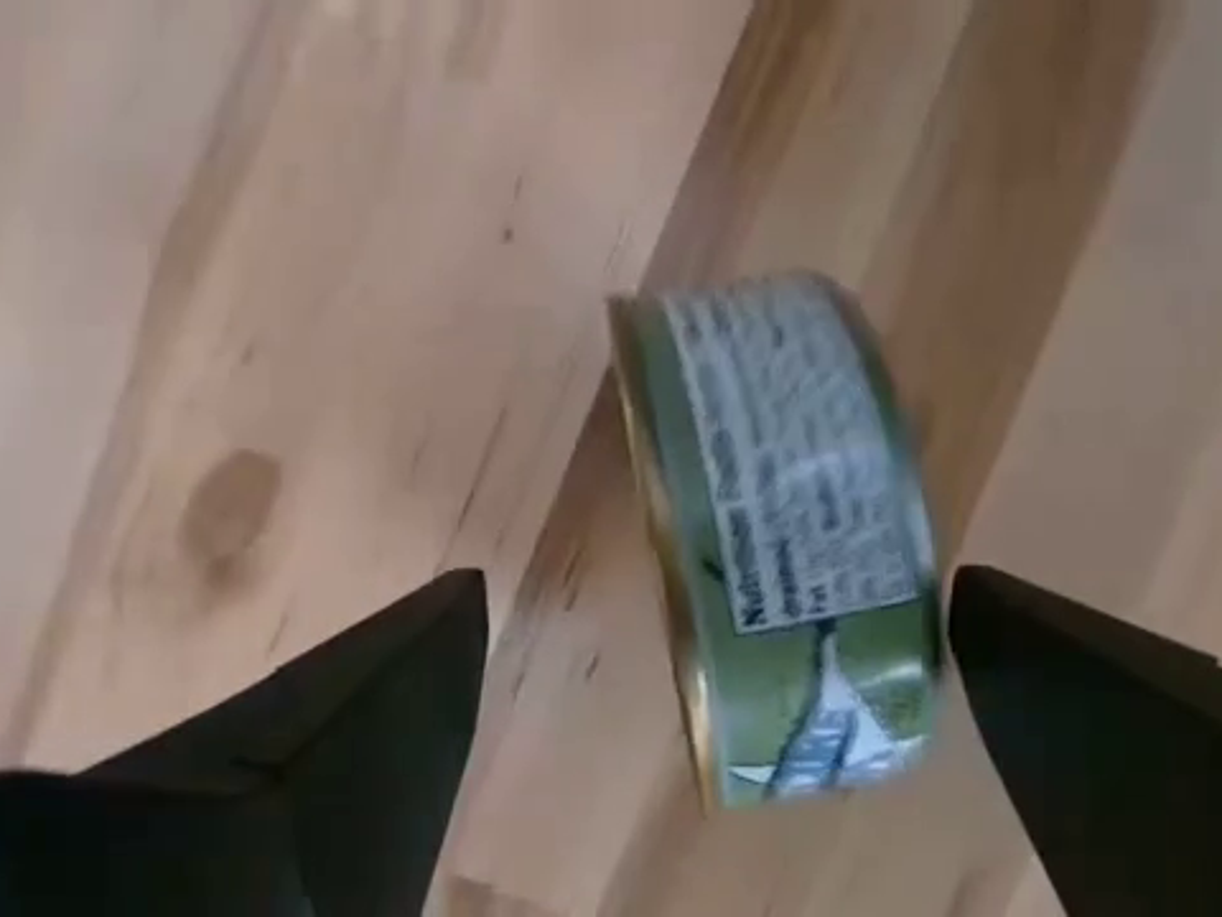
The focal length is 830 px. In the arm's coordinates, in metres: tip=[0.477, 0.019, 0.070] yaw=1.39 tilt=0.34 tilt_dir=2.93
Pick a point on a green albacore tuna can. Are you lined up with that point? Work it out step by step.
Green albacore tuna can: pixel (765, 421)
Where the gripper would land: (731, 598)
Error right in the image ≈ 0.003 m
Error up in the image ≈ 0.024 m
Image right, in the arm's axes = (cos(yaw), sin(yaw)) = (cos(1.39), sin(1.39)) = (0.180, 0.984)
Image up, in the arm's axes = (-sin(yaw), cos(yaw)) = (-0.984, 0.180)
Move = error right × image right + error up × image up = 0.003 × (0.180, 0.984) + 0.024 × (-0.984, 0.180) = (-0.023, 0.007) m
Target = tip + move = (0.477, 0.019) + (-0.023, 0.007) = (0.454, 0.026) m
Distance to move = √((-0.023)² + 0.007²) = 0.024 m
Lined up (within 0.02 m)? 0.024 ≥ 0.02, so no
